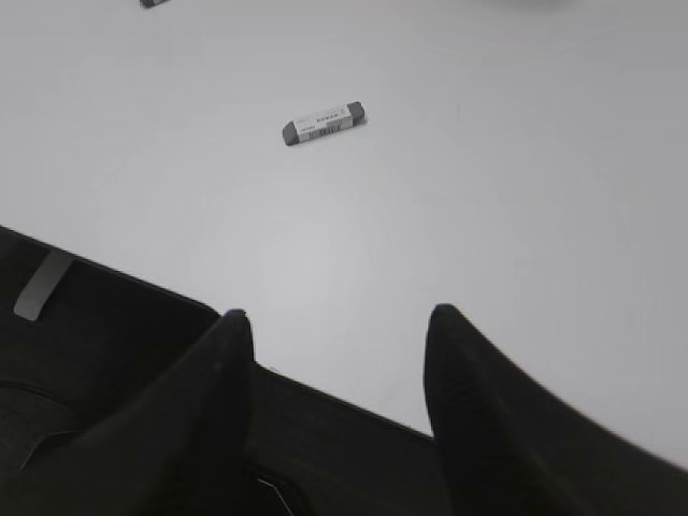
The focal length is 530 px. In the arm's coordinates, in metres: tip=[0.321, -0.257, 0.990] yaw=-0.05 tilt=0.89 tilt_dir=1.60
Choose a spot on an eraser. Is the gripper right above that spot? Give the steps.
Eraser: at (338, 118)
Going straight down, the gripper lands at: (382, 480)
Offset right in the picture ~ -0.015 m
Offset up in the picture ~ 0.227 m
Picture right, in the arm's axes = (cos(yaw), sin(yaw)) = (cos(-0.05), sin(-0.05)) = (0.999, -0.050)
Picture up, in the arm's axes = (-sin(yaw), cos(yaw)) = (0.050, 0.999)
Move = offset right * picture right + offset up * picture up = -0.015 * (0.999, -0.050) + 0.227 * (0.050, 0.999) = (-0.004, 0.228) m
Goal = tip + move = (0.321, -0.257) + (-0.004, 0.228) = (0.317, -0.029) m
Length of the move = sqrt((-0.004)**2 + 0.228**2) = 0.228 m
Lined up (within 0.02 m)? 0.228 >= 0.02, so no
